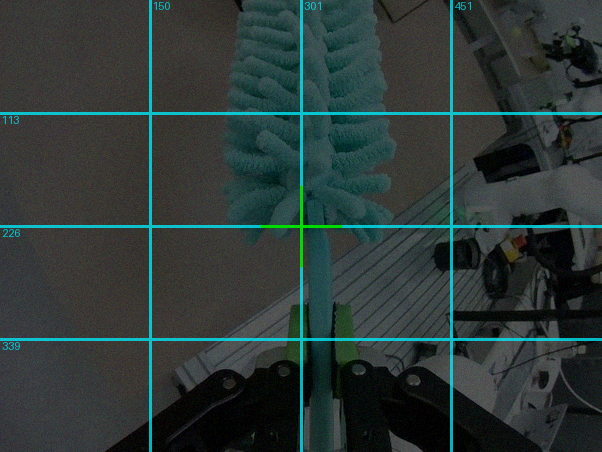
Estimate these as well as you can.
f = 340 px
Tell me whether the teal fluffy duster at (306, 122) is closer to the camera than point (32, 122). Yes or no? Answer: yes
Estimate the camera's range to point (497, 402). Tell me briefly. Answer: The depth is 78.8 cm.
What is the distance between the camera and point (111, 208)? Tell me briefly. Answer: The depth is 36.3 cm.
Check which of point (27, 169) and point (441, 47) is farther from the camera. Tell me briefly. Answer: Point (441, 47) sits farther back.
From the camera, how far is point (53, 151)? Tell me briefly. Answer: Estimated at 32.8 cm.
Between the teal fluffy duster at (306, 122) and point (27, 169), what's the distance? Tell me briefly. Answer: roughly 37.6 cm
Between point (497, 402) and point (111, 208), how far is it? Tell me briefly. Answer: Around 104.1 cm, point to point.
